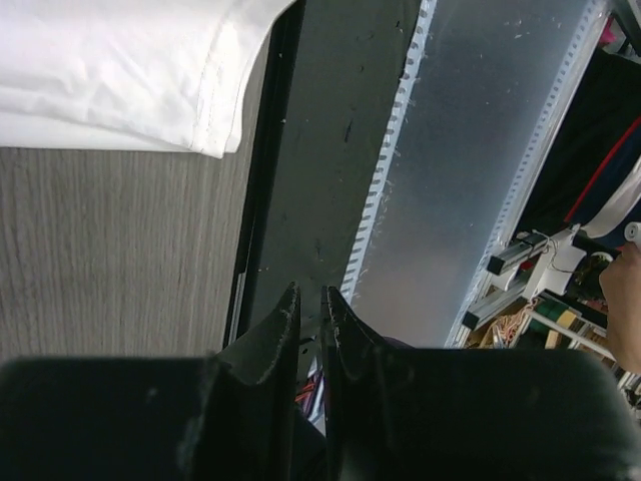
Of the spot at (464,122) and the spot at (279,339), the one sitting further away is the spot at (464,122).
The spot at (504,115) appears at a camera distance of 18.2 inches.
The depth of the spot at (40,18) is 5.7 inches.
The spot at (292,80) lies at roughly 9.3 inches from the camera.
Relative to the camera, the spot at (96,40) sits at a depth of 6.2 inches.
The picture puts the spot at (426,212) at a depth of 16.9 inches.
